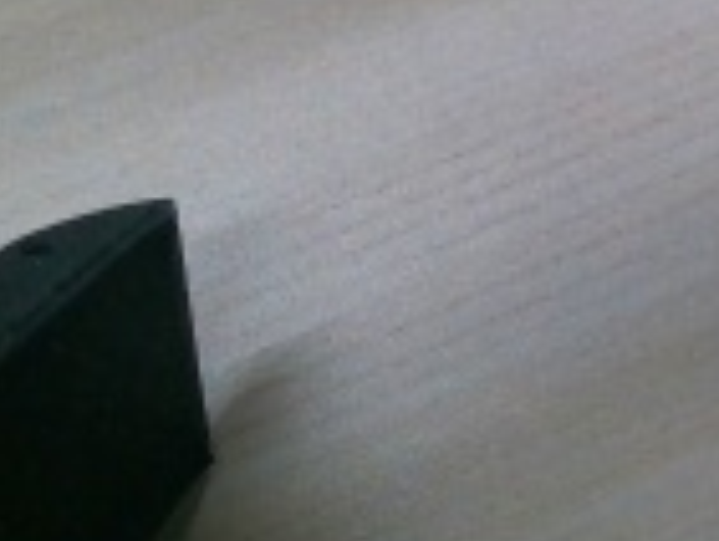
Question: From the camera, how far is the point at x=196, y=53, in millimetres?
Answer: Its depth is about 126mm.

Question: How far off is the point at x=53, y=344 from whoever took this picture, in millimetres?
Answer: 74mm, roughly.

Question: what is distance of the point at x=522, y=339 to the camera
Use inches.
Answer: The point at x=522, y=339 sits about 4.2in away.

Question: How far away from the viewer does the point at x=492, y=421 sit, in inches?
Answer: It's roughly 4.1in from the lens.

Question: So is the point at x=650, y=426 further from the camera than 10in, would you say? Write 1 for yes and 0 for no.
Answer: 0

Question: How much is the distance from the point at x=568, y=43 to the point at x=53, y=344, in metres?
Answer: Close to 0.065m.

